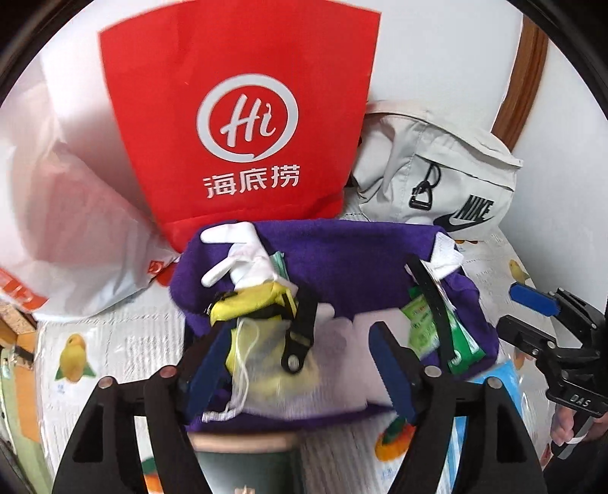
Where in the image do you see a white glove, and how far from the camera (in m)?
(243, 258), 0.217 m

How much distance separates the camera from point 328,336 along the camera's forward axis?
0.193m

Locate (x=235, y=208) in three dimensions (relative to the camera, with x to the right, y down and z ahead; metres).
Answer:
(-0.070, -0.060, 0.241)

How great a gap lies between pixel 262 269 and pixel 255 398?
11.6 cm

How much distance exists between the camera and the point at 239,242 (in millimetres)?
237

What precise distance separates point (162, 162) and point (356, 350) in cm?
23.3

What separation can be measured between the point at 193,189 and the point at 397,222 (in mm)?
247

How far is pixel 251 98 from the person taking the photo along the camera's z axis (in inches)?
5.82

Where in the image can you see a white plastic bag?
(76, 228)

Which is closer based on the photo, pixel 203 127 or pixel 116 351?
pixel 203 127

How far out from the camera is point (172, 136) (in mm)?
152

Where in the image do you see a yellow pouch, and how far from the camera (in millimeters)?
(251, 300), 178 millimeters

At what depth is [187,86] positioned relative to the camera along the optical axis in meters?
0.121

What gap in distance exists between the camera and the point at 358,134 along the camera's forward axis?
20.7 cm

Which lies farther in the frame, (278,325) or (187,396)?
(278,325)

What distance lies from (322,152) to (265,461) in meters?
0.264

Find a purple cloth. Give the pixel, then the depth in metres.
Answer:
(361, 258), 0.283 metres

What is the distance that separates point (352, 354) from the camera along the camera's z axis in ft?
0.566

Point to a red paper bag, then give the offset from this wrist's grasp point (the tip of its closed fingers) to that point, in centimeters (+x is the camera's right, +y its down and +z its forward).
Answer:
(243, 114), offset (-4.6, -15.6, 2.7)

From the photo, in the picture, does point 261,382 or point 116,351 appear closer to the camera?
point 261,382

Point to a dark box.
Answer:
[243,471]

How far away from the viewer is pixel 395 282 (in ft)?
0.884

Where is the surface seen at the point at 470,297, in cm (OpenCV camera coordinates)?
(21.5, 4.2, 23.7)
